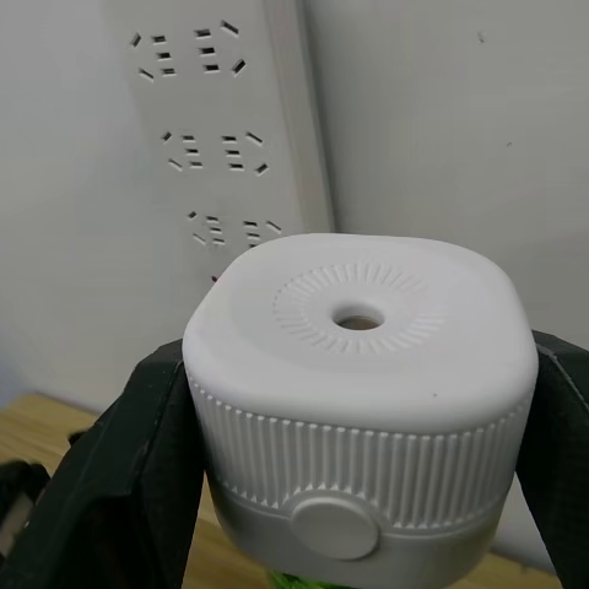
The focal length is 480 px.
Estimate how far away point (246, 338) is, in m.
0.073
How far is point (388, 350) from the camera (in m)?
0.072
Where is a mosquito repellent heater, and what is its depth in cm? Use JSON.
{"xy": [361, 367], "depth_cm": 6.8}
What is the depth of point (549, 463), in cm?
7.4
